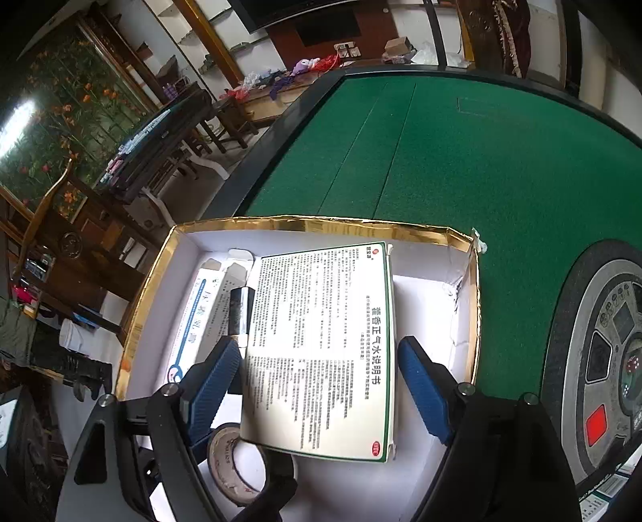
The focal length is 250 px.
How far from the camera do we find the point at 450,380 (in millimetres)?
76

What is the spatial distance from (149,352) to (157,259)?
8.0cm

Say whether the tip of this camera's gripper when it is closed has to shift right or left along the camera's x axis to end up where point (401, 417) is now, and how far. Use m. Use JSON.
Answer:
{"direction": "right", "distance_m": 0.044}

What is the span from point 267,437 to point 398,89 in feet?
1.30

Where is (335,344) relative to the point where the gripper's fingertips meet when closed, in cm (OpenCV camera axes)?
(0.6, -0.7, -2.7)

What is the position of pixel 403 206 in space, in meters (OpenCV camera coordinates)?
(0.064, -0.050, 0.174)

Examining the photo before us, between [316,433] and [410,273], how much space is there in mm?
102

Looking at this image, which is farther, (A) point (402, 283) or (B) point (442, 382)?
(A) point (402, 283)

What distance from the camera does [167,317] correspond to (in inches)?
7.30

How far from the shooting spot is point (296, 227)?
14.7 cm

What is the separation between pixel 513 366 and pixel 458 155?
177 mm

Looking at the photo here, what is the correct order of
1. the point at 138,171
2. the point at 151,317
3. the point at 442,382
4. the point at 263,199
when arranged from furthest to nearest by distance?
the point at 138,171 > the point at 263,199 > the point at 151,317 > the point at 442,382

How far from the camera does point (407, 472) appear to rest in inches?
3.74

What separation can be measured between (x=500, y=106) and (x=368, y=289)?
0.31m

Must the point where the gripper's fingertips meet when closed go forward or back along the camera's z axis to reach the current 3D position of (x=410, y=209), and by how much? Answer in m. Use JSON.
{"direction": "forward", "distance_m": 0.041}

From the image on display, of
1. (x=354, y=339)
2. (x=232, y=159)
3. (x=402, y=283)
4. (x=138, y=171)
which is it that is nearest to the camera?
(x=354, y=339)

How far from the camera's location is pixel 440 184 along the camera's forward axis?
171 mm

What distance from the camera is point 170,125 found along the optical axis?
3.337 feet

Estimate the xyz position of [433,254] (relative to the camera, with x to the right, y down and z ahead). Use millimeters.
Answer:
(62, -10, 122)

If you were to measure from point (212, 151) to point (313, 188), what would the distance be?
93.91 inches

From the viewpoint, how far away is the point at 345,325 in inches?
4.10

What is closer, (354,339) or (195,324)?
(354,339)

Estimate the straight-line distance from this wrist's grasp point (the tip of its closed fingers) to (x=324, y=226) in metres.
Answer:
0.06

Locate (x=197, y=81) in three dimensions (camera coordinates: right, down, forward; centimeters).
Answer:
(-132.2, -210.7, 187.0)

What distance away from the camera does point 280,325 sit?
115mm

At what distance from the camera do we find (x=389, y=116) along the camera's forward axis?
0.774 feet

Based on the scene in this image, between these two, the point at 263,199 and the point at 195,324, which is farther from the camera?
the point at 263,199
